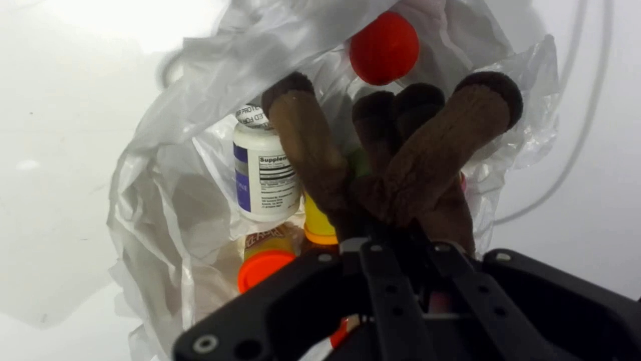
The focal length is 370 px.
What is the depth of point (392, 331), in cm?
8.1
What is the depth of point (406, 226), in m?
0.15
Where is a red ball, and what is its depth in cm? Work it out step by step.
Position in the image: (385, 48)
Endpoints: (355, 73), (414, 29)
Size in the image = √((414 - 355)² + (73 - 29)²) = 74 px
Actual size ≈ 4.4 cm
Distance = focal length × actual size / size in the image = 370 × 4.4 / 74 = 22.0 cm
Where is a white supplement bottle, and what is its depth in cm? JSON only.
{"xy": [270, 181], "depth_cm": 24.5}
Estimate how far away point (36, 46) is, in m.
0.22
